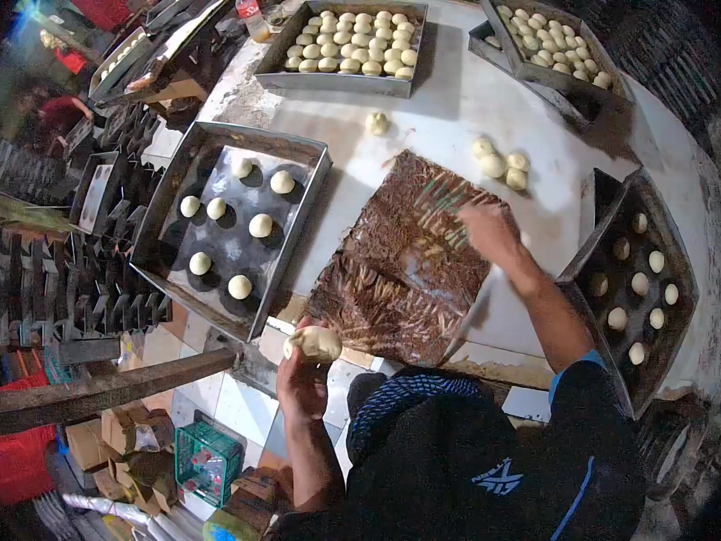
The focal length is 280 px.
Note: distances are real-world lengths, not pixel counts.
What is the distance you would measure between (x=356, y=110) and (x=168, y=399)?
85.98 inches

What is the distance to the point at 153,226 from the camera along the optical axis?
54.8cm

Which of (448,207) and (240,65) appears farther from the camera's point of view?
(240,65)

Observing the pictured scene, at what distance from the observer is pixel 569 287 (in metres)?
0.36

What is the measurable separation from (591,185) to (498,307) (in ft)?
1.23

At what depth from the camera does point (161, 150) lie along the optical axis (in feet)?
6.08

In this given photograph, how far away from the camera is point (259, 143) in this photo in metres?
0.57

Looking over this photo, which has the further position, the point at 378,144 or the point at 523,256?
the point at 378,144

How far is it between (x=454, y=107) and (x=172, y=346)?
205.1cm

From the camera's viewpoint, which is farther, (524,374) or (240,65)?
(240,65)

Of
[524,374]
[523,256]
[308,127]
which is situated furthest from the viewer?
[308,127]

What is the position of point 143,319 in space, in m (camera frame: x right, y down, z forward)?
(-1.369, 0.321, 1.339)

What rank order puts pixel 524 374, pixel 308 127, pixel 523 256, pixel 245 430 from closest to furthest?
pixel 523 256, pixel 524 374, pixel 308 127, pixel 245 430

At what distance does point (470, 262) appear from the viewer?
499mm

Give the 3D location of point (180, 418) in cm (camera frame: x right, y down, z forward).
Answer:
(-133.5, 111.9, 152.7)

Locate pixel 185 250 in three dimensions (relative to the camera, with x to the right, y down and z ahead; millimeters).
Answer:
(-423, -47, 573)

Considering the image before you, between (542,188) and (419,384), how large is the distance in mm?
520

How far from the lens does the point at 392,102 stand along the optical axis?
0.56m

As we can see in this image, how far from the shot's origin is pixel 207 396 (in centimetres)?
150.1

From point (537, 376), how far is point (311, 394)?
473 mm

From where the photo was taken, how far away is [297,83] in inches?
22.75

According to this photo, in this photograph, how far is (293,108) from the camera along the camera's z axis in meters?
0.59

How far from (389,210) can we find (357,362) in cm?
117.3
